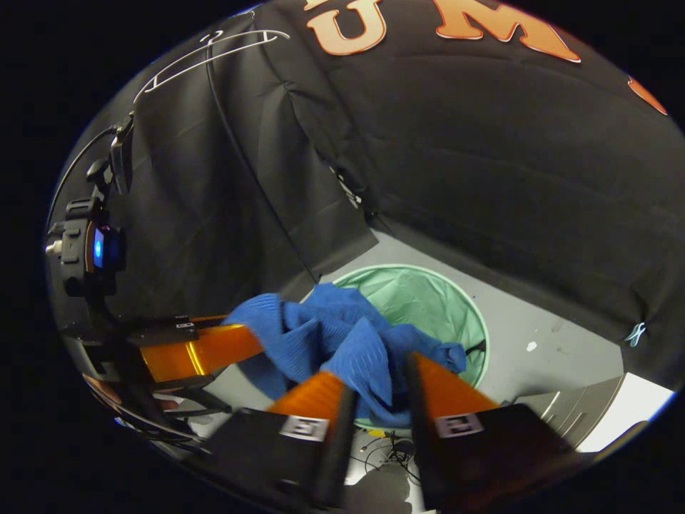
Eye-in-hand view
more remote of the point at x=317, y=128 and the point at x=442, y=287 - the point at x=317, y=128
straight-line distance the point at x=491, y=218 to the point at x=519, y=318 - 46 centimeters
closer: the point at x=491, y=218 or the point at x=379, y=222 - the point at x=491, y=218
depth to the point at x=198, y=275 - 87 centimeters
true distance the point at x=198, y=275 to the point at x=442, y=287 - 96 centimeters
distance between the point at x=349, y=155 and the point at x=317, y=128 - 17 centimeters
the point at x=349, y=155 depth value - 77 centimeters
